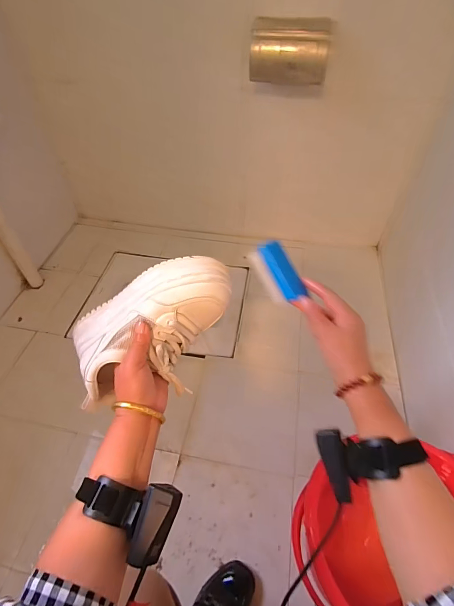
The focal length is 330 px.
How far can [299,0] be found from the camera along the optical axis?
4.107 ft

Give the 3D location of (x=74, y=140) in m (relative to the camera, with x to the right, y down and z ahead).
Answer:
(-0.597, -0.633, 1.298)

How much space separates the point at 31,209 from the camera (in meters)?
1.28

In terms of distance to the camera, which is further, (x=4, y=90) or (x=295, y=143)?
(x=295, y=143)

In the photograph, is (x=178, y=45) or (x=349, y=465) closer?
(x=349, y=465)

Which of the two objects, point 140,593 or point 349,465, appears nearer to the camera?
point 349,465

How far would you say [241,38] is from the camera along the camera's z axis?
1336 mm

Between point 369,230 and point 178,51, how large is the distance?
42.54 inches

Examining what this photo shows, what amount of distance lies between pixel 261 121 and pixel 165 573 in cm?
167.3

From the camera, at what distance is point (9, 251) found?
119.5cm

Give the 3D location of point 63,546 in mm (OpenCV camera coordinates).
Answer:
(-153, 227, 311)

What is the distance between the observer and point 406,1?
119.3cm

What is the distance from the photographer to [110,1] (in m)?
1.14

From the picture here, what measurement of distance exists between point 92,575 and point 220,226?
62.29 inches

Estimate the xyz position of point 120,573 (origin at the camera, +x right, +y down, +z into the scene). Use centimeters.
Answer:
(-10.5, 26.6, 32.7)

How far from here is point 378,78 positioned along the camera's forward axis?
1324mm

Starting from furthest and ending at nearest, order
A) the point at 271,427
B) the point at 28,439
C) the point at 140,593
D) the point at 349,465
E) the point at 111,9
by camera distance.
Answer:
the point at 111,9 > the point at 28,439 > the point at 271,427 > the point at 140,593 > the point at 349,465

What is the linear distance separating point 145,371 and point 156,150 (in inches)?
54.20

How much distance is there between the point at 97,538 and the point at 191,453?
0.62 m

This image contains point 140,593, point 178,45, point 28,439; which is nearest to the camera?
point 140,593

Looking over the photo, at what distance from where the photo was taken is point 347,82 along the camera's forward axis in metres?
1.38

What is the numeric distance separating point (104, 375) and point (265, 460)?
615 mm

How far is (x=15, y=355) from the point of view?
3.580 feet
